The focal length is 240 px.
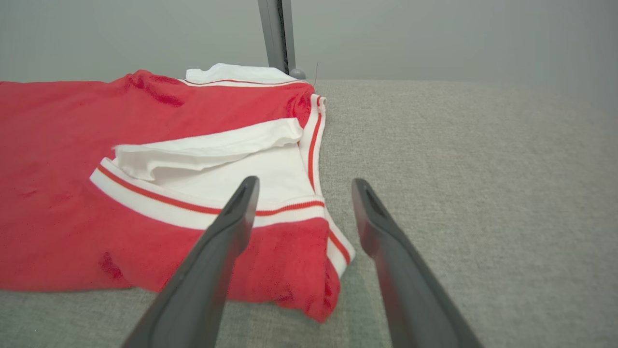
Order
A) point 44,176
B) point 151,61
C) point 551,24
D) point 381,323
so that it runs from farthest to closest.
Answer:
point 151,61 → point 551,24 → point 44,176 → point 381,323

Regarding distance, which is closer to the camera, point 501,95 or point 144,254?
point 144,254

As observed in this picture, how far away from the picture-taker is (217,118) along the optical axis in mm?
216

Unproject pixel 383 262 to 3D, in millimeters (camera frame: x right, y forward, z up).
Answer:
(23, 72, -28)

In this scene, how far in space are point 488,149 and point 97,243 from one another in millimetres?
271

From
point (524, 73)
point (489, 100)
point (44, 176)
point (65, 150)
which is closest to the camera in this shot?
point (44, 176)

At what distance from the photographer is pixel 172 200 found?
0.470ft

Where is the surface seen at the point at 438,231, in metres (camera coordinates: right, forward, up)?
(0.075, 0.136, -0.035)

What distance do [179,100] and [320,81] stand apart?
0.16m

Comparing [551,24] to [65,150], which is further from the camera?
[551,24]

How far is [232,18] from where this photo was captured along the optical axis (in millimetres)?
491

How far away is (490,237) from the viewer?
0.436 ft

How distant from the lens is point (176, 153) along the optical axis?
0.16 metres

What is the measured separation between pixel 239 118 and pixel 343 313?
0.17 meters

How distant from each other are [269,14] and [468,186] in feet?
1.66

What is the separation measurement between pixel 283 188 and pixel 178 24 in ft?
1.83

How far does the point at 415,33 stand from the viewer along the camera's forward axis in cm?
47.6

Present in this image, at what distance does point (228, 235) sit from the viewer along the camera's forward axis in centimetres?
7.6

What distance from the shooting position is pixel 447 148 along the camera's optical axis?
0.18 m

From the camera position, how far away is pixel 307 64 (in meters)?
0.55

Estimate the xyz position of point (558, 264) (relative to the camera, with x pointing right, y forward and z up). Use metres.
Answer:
(0.136, 0.121, -0.051)

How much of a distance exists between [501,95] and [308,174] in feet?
0.80

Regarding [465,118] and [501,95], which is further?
[501,95]
